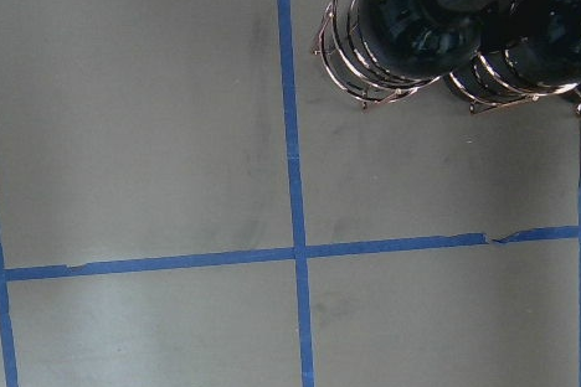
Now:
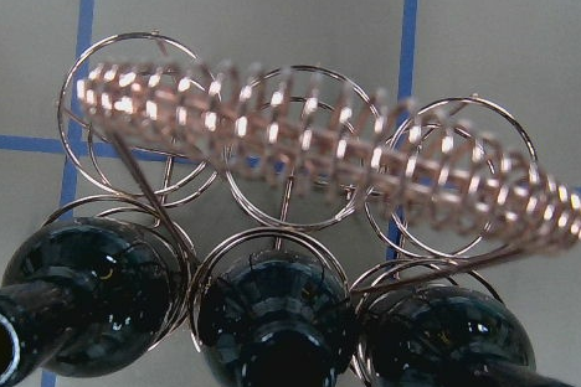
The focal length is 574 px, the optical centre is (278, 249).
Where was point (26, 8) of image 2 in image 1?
out of view
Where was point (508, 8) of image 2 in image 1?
out of view
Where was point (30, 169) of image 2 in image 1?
out of view
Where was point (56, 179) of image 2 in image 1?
out of view
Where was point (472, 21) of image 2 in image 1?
out of view
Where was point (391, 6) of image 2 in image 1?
out of view
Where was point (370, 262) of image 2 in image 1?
hidden
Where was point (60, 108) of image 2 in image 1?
out of view
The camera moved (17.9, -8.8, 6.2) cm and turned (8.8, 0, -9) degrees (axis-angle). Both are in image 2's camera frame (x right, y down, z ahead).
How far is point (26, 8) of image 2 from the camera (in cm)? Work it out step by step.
Same point in image 1: out of view, so can't triangulate
Estimated depth ≈ 41.1 cm
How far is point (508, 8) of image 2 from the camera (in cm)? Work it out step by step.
Same point in image 1: out of view, so can't triangulate
Estimated depth ≈ 42.0 cm
